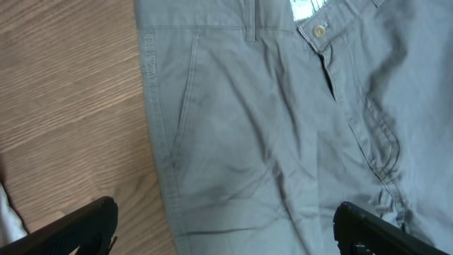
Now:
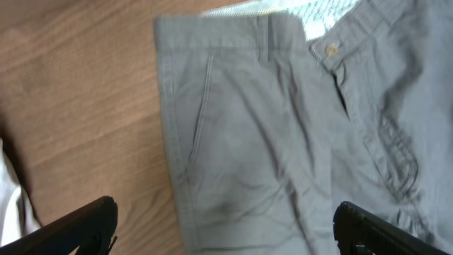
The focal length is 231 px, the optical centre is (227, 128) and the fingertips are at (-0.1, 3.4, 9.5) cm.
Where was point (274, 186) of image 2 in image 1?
[261, 169]
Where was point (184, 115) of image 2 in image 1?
[168, 96]
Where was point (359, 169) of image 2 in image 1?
[344, 151]
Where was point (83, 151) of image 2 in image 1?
[61, 136]
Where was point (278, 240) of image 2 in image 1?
[264, 222]
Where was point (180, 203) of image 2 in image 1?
[166, 188]
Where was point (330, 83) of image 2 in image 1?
[318, 64]
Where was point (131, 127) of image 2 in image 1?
[112, 110]
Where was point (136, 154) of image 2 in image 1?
[118, 137]
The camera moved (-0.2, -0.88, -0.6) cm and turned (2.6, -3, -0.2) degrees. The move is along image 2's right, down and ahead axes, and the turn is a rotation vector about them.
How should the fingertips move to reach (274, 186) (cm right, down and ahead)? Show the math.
Match in image 1: (261, 169)
Lens distortion: small
Without the rotation = (261, 169) rotated by (-2.6, 3, 0.2) degrees = (274, 180)
Shift in y = 180 − 186 = -6 px, too small to triangulate
Depth by eye ≈ 28.7 cm
Right of the camera = (x − centre x) × depth ÷ focal length = (274 − 227) × 28.7 ÷ 231 = 5.8 cm
Down from the camera = (y − centre y) × depth ÷ focal length = (186 − 128) × 28.7 ÷ 231 = 7.2 cm
Offset = (right, down, depth) − fingertips = (5.8, 7.2, 28.7) − (-0.1, 3.4, 9.5) = (5.9, 3.8, 19.2) cm
Is that point where the fingertips would close? no
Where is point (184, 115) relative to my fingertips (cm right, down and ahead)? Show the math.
Match in image 1: (168, 96)
Lens distortion: small
Without the rotation = (168, 96) rotated by (-2.6, 3, 0.2) degrees = (181, 107)
Shift in y = 107 − 115 = -8 px, too small to triangulate
Depth by eye ≈ 28.5 cm
Right of the camera = (x − centre x) × depth ÷ focal length = (184 − 227) × 28.5 ÷ 231 = -5.3 cm
Down from the camera = (y − centre y) × depth ÷ focal length = (115 − 128) × 28.5 ÷ 231 = -1.6 cm
Offset = (right, down, depth) − fingertips = (-5.3, -1.6, 28.5) − (-0.1, 3.4, 9.5) = (-5.2, -5.0, 19.0) cm
Is that point where the fingertips would close? no
